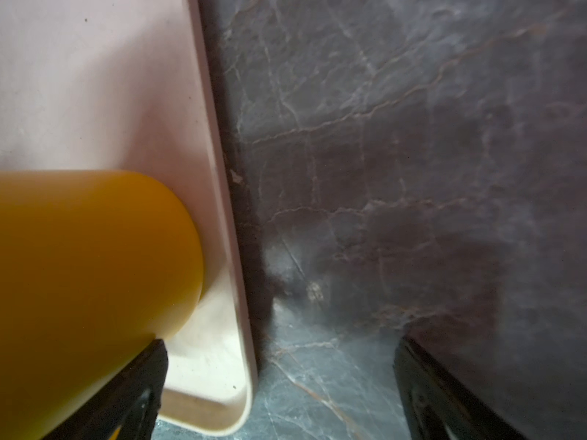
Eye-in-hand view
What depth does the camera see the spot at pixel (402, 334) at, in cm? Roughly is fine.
Roughly 10 centimetres.
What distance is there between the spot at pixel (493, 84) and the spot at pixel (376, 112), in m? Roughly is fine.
Roughly 0.03 metres in a straight line.
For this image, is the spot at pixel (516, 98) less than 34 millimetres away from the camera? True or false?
false
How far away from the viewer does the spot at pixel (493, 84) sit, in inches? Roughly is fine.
The spot at pixel (493, 84) sits about 3 inches away.
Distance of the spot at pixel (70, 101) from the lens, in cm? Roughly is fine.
The camera is 13 centimetres from the spot at pixel (70, 101).
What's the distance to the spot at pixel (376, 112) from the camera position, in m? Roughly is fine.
Roughly 0.09 metres from the viewpoint.
